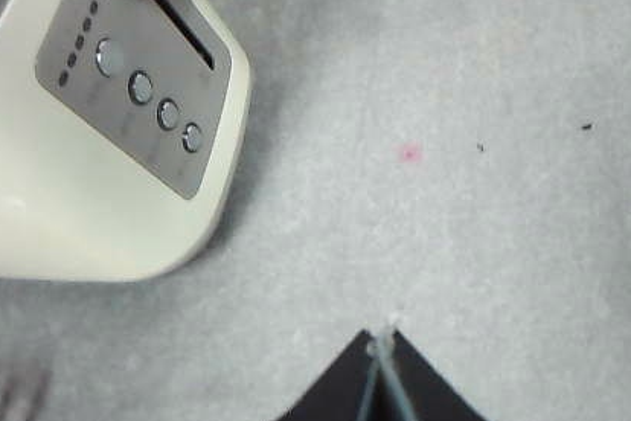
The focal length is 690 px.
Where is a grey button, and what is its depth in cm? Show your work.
Position in the image: (110, 58)
Edges: (110, 38), (110, 77)
Size in the image = 77 − 38 = 39 px
True size ≈ 1.4 cm
Distance = focal length × true size ÷ size in the image = 690 × 1.4 ÷ 39 = 24.8 cm
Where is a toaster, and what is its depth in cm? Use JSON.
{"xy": [72, 81], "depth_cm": 24.3}
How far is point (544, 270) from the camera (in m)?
0.315
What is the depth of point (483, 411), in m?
0.299
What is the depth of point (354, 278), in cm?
33.6
